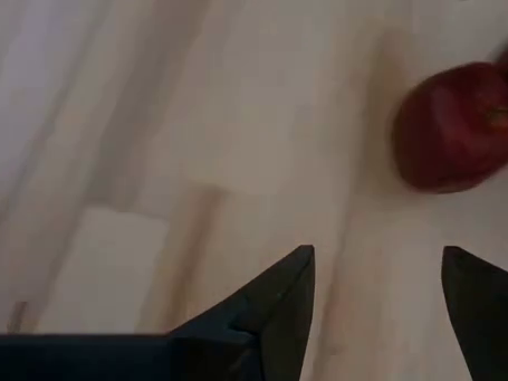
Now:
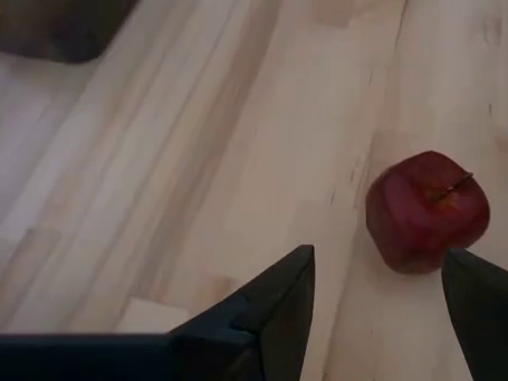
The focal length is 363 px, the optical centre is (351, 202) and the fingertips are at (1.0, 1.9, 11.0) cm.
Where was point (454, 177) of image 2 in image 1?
[504, 97]
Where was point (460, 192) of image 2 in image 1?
out of view
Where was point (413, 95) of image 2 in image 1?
out of view
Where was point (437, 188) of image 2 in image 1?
[487, 106]
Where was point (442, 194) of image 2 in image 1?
[490, 114]
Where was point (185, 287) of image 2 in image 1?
[162, 196]
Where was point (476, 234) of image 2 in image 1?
out of view
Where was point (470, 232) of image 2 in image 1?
out of view
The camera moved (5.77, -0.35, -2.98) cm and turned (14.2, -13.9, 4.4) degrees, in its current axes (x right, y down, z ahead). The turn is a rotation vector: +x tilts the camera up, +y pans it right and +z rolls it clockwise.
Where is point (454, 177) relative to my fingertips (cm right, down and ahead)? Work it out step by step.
Match in image 1: (504, 97)
Lens distortion: small
Without the rotation = (504, 97) rotated by (-14.2, 13.9, -4.4) degrees = (605, 166)
Shift in x = 605 − 454 = 151 px
Pixels from centre = 605 − 351 = 254 px
Depth = (focal length × move right − pixels from centre × move ahead) ÷ shift = (363 × 5.77 − 254 × (-2.98)) ÷ 151 = (2094.51 − (-756.92)) ÷ 151 = 2851.43 ÷ 151 = 18.9 cm
Right of the camera = (x − centre x) × depth ÷ focal length = (454 − 351) × 18.9 ÷ 363 = 5.4 cm
Down from the camera = (y − centre y) × depth ÷ focal length = (177 − 202) × 18.9 ÷ 363 = -1.3 cm
Offset = (right, down, depth) − fingertips = (5.4, -1.3, 18.9) − (1.0, 1.9, 11.0) = (4.4, -3.2, 7.9) cm
Between the fingers? no
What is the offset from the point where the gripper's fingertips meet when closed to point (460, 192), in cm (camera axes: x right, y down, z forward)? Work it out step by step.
Match in image 1: out of view, so can't triangulate
Depth by eye ≈ 18.5 cm
Right of the camera = (x − centre x) × depth ÷ focal length = (460 − 351) × 18.5 ÷ 363 = 5.6 cm
Down from the camera = (y − centre y) × depth ÷ focal length = (192 − 202) × 18.5 ÷ 363 = -0.5 cm
Offset = (right, down, depth) − fingertips = (5.6, -0.5, 18.5) − (1.0, 1.9, 11.0) = (4.6, -2.4, 7.5) cm
Between the fingers? no
